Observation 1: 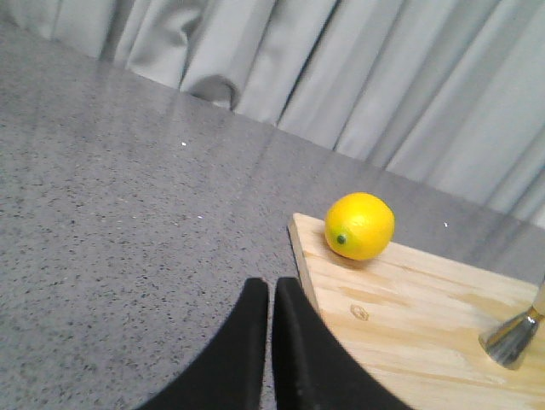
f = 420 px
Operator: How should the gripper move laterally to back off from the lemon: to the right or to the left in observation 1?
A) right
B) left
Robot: B
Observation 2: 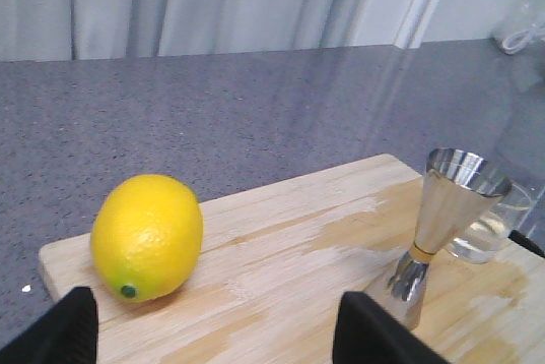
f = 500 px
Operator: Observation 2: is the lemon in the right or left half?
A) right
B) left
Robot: B
